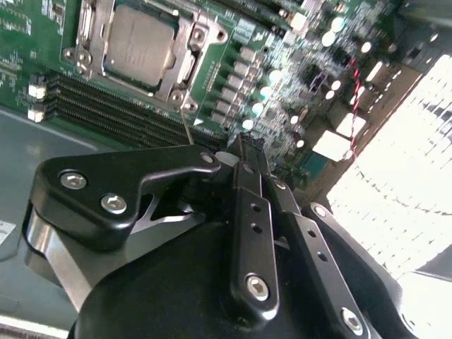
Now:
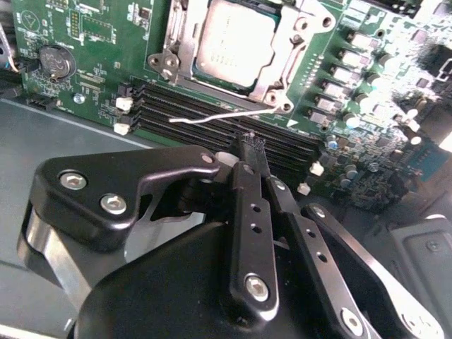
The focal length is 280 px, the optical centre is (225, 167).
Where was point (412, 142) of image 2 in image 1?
[297, 145]
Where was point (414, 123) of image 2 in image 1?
[301, 130]
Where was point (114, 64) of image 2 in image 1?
[29, 53]
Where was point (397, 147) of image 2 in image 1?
[290, 150]
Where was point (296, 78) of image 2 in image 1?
[198, 81]
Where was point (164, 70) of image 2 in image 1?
[78, 64]
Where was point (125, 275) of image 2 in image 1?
on the gripper
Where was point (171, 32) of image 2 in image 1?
[82, 29]
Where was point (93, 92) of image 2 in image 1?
[9, 78]
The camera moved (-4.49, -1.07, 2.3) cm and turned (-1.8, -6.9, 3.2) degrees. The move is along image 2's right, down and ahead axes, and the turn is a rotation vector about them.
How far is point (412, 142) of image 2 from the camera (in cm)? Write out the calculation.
Same point in image 1: (297, 145)
Lens distortion: small
With the camera's turn undone = (297, 145) rotated by (1.8, 6.9, -3.2) degrees = (333, 130)
Parallax in x = 333 - 412 = -79 px
Pixels from centre = 333 - 225 = 108 px
Depth = (focal length · move right - pixels from centre · move ahead) / parallax = (280 · (-4.49) - 108 · 2.3) / (-79) = (-1257.2 - 248.4) / (-79) = -1505.6 / (-79) = 19.1 cm
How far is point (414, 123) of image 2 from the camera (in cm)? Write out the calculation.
Same point in image 1: (301, 130)
Lens distortion: small
With the camera's turn undone = (301, 130) rotated by (1.8, 6.9, -3.2) degrees = (337, 114)
Parallax in x = 337 - 414 = -77 px
Pixels from centre = 337 - 225 = 112 px
Depth = (focal length · move right - pixels from centre · move ahead) / parallax = (280 · (-4.49) - 112 · 2.3) / (-77) = (-1257.2 - 257.6) / (-77) = -1514.8 / (-77) = 19.7 cm
